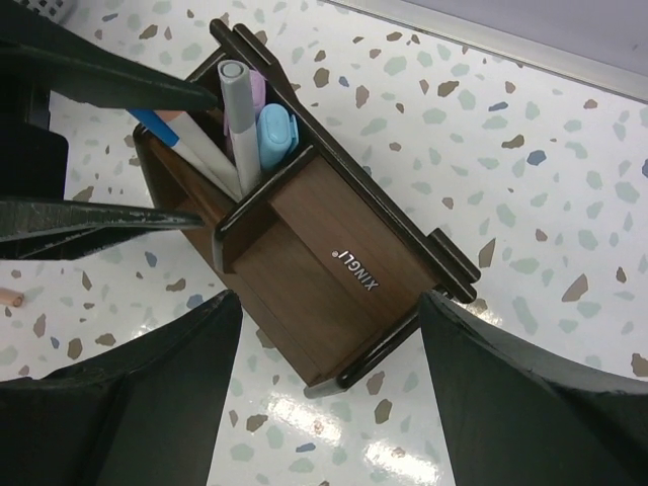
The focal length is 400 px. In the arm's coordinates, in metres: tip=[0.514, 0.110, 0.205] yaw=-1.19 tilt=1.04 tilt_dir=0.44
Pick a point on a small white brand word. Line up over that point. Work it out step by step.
Small white brand word: at (354, 265)
Spot straight below the gripper: (345, 303)
Error right in the picture ≈ 0.008 m
Error up in the picture ≈ 0.017 m
Picture right, in the arm's axes = (cos(yaw), sin(yaw)) = (cos(-1.19), sin(-1.19)) = (0.372, -0.928)
Picture up, in the arm's axes = (-sin(yaw), cos(yaw)) = (0.928, 0.372)
Move = error right * picture right + error up * picture up = 0.008 * (0.372, -0.928) + 0.017 * (0.928, 0.372) = (0.019, -0.001) m
New position = tip + move = (0.514, 0.110) + (0.019, -0.001) = (0.533, 0.109) m
Length of the move = sqrt(0.019^2 + (-0.001)^2) = 0.019 m
Lined up to begin with (within 0.02 m)? 0.019 < 0.02, so yes
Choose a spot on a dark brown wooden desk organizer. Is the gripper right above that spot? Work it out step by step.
Dark brown wooden desk organizer: at (270, 245)
Spot straight below the gripper: (345, 303)
Error right in the picture ≈ -0.048 m
Error up in the picture ≈ 0.036 m
Picture right, in the arm's axes = (cos(yaw), sin(yaw)) = (cos(-1.19), sin(-1.19)) = (0.372, -0.928)
Picture up, in the arm's axes = (-sin(yaw), cos(yaw)) = (0.928, 0.372)
Move = error right * picture right + error up * picture up = -0.048 * (0.372, -0.928) + 0.036 * (0.928, 0.372) = (0.016, 0.058) m
New position = tip + move = (0.514, 0.110) + (0.016, 0.058) = (0.530, 0.168) m
Length of the move = sqrt(0.016^2 + 0.058^2) = 0.060 m
Lined up (within 0.02 m)? 0.060 >= 0.02, so no
